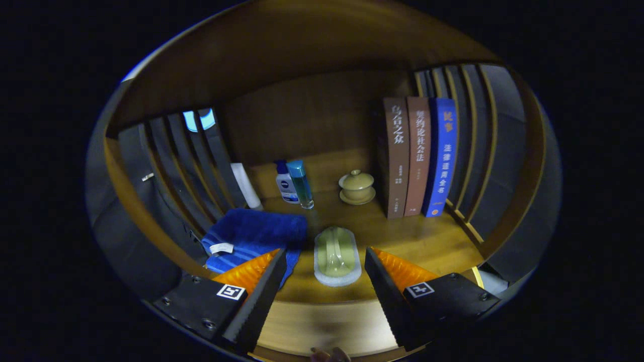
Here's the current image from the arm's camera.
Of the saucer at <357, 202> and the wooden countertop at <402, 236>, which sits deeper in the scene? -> the saucer
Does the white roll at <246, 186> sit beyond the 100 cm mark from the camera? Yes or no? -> no
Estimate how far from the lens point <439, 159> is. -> 22.0 cm
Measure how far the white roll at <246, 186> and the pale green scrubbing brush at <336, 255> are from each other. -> 31.0 cm
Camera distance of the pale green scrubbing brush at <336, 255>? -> 21.2 cm
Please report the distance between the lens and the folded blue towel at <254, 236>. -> 26.3 cm
